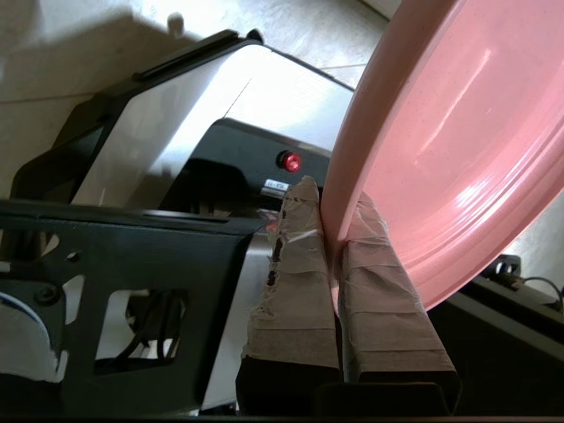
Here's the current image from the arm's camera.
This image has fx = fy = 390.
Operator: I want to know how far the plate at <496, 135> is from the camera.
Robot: About 188 mm from the camera.
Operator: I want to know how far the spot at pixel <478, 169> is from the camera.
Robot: About 195 mm from the camera.
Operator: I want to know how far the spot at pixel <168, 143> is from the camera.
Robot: About 465 mm from the camera.
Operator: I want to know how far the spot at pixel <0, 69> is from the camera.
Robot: About 533 mm from the camera.
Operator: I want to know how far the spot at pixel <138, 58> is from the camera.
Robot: About 610 mm from the camera.
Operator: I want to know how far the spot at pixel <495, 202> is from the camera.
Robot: About 203 mm from the camera.
